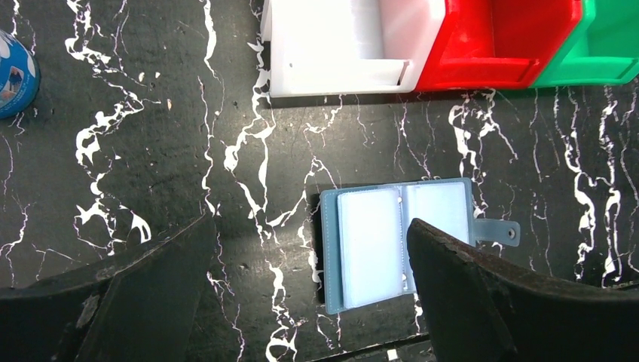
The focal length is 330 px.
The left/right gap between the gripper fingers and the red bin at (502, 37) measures 18.6 cm right.
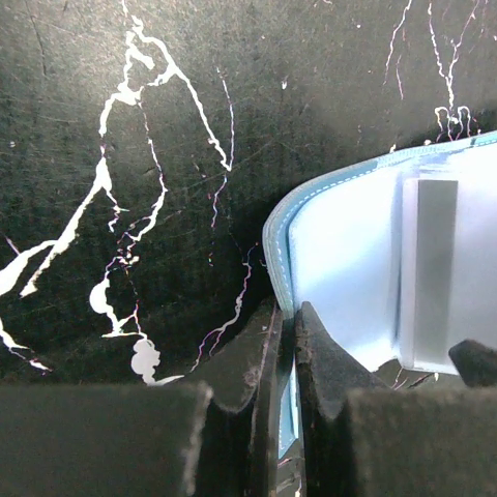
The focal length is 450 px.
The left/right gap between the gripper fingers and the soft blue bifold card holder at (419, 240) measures 4.9 cm right.
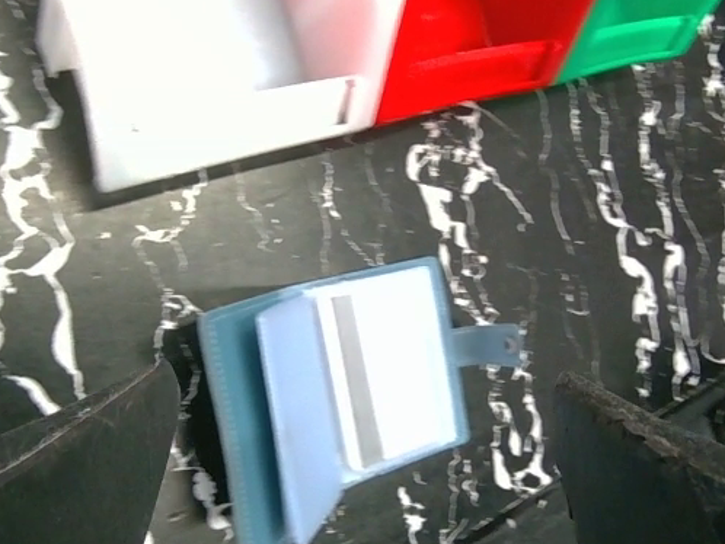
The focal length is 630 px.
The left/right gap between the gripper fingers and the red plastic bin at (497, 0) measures 7.1 cm right.
